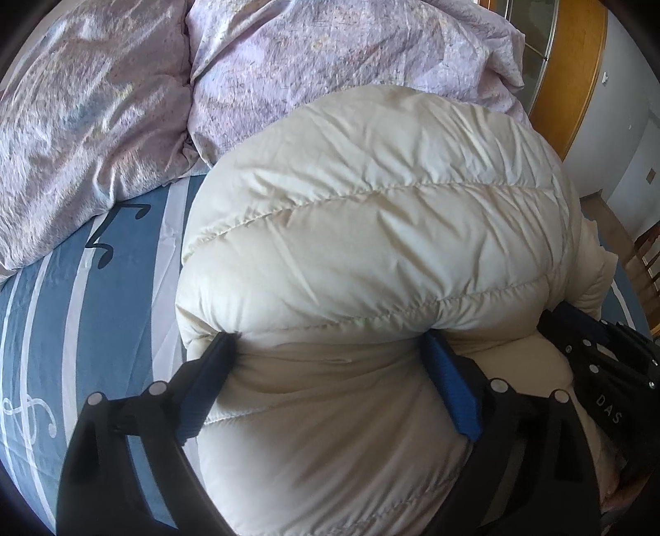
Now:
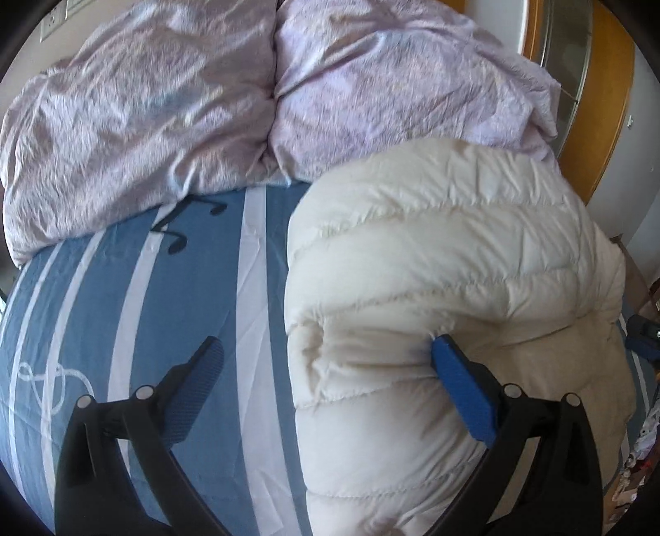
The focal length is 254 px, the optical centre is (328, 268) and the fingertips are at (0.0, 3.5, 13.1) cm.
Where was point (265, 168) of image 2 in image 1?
[186, 159]
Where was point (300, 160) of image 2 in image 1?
[220, 143]
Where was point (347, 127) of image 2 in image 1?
[265, 97]
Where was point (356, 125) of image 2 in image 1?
[274, 94]
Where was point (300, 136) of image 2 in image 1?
[215, 118]
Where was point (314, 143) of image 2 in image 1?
[231, 122]
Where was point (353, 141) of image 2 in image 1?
[273, 111]
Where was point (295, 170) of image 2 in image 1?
[217, 155]
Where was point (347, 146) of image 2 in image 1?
[266, 118]
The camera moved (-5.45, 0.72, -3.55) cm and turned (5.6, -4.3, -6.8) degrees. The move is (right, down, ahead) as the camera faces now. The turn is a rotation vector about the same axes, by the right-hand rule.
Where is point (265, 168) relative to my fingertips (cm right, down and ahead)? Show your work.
Match in image 1: (186, 159)
Lens distortion: too large to triangulate
Depth by eye ≈ 31.1 cm
Right of the camera ≈ -8.4 cm
Down from the camera ≈ -13.3 cm
From the fingertips = (right, down, depth) − fingertips = (-8.4, -13.3, 31.1) − (0.0, 3.5, 13.1) = (-8.4, -16.8, 18.0) cm
If I closed now, would that point be between the fingertips? no
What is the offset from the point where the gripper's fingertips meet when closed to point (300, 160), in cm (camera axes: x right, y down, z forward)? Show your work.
Match in image 1: (220, 143)
Lens distortion: too large to triangulate
Depth by eye ≈ 30.7 cm
Right of the camera ≈ -3.6 cm
Down from the camera ≈ -14.1 cm
From the fingertips = (right, down, depth) − fingertips = (-3.6, -14.1, 30.7) − (0.0, 3.5, 13.1) = (-3.6, -17.6, 17.6) cm
If I closed now, would that point be between the fingertips? no
